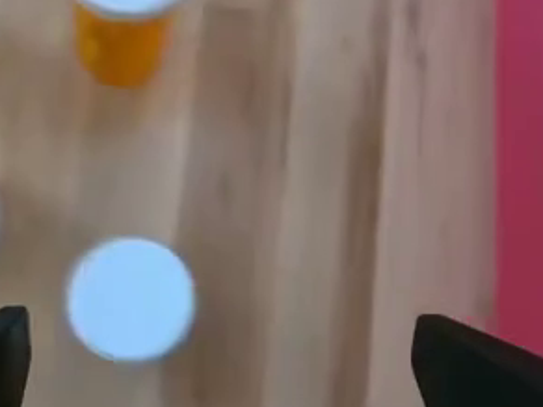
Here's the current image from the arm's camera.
[request] Looking at this photo, what's the depth of the white-capped pill bottle at column 131, row 298? No need to be exact.
[reply] The estimated depth of the white-capped pill bottle at column 131, row 298 from the camera is 7 inches.
[request] Is the camera closer to the point at column 523, row 10 than to the point at column 32, row 82? Write 1 for yes and 0 for no.
[reply] 0
[request] Tell me the distance between the point at column 285, row 315 and the white-capped pill bottle at column 131, row 298. No need to be exact.
[reply] A straight line from the point at column 285, row 315 to the white-capped pill bottle at column 131, row 298 would be 4 inches long.
